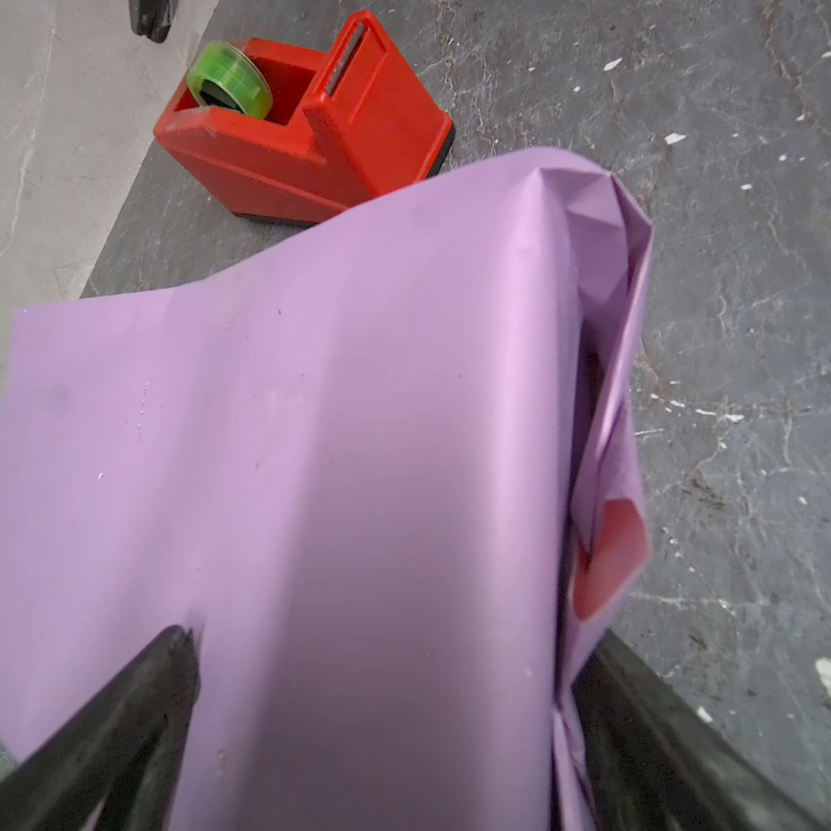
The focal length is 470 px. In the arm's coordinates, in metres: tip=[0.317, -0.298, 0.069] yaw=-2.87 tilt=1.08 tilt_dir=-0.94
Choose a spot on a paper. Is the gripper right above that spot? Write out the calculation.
Paper: pixel (332, 445)
Going straight down, the gripper lands at: (381, 663)
Error right in the image ≈ 0.005 m (as if seen from straight overhead; perspective puts the point's pixel left of the landing spot)
Error up in the image ≈ 0.036 m
Image right, in the arm's axes = (cos(yaw), sin(yaw)) = (cos(-2.87), sin(-2.87)) = (-0.963, -0.268)
Image up, in the arm's axes = (-sin(yaw), cos(yaw)) = (0.268, -0.963)
Move = error right × image right + error up × image up = 0.005 × (-0.963, -0.268) + 0.036 × (0.268, -0.963) = (0.005, -0.036) m
Goal = tip + move = (0.317, -0.298) + (0.005, -0.036) = (0.322, -0.334) m
Length of the move = √(0.005² + (-0.036)²) = 0.036 m
Lined up (within 0.02 m)? 0.036 ≥ 0.02, so no
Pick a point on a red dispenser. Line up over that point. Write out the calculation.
Red dispenser: pixel (332, 137)
Going straight down, the gripper lands at: (381, 663)
Error right in the image ≈ -0.021 m
Error up in the image ≈ 0.175 m
Image right, in the arm's axes = (cos(yaw), sin(yaw)) = (cos(-2.87), sin(-2.87)) = (-0.963, -0.268)
Image up, in the arm's axes = (-sin(yaw), cos(yaw)) = (0.268, -0.963)
Move = error right × image right + error up × image up = -0.021 × (-0.963, -0.268) + 0.175 × (0.268, -0.963) = (0.067, -0.163) m
Goal = tip + move = (0.317, -0.298) + (0.067, -0.163) = (0.384, -0.461) m
Length of the move = √(0.067² + (-0.163)²) = 0.176 m
Lined up to begin with (within 0.02 m)? 0.176 ≥ 0.02, so no
